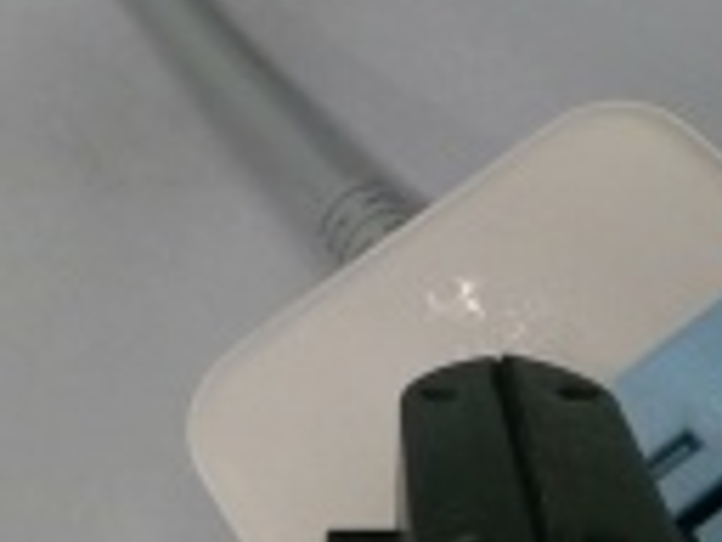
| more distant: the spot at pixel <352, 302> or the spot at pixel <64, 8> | The spot at pixel <64, 8> |
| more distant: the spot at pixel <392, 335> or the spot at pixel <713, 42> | The spot at pixel <713, 42> |
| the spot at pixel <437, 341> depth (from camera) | 13.7 cm |
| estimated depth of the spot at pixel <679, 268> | 13.4 cm |
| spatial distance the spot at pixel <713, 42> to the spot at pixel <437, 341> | 7.5 cm |
